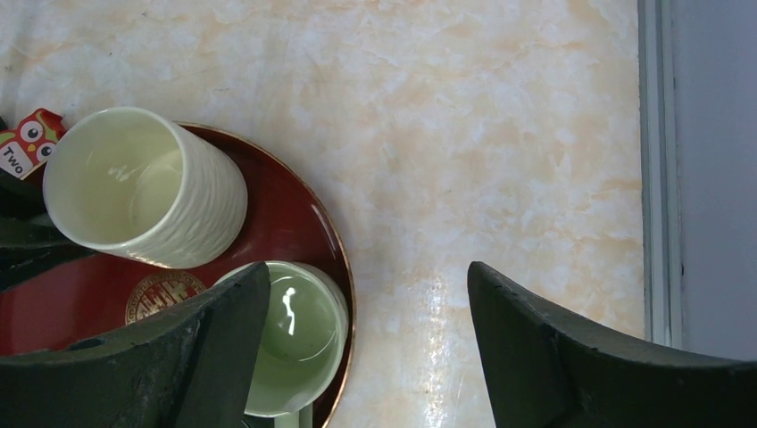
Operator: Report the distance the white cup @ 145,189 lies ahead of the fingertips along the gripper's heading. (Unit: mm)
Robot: It's 113 mm.
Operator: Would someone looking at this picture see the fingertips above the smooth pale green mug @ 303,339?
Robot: Yes.
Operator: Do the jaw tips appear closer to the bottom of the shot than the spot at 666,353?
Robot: No.
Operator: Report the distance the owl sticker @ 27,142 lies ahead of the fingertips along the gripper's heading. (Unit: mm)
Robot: It's 164 mm.
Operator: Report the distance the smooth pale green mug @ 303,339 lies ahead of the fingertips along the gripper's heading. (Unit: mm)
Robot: It's 41 mm.
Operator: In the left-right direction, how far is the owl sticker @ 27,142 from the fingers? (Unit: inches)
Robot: 11.0 in to the left.
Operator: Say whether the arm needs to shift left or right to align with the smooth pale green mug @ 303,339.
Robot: I'm going with left.
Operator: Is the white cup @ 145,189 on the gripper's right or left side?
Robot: Going by the photo, left.
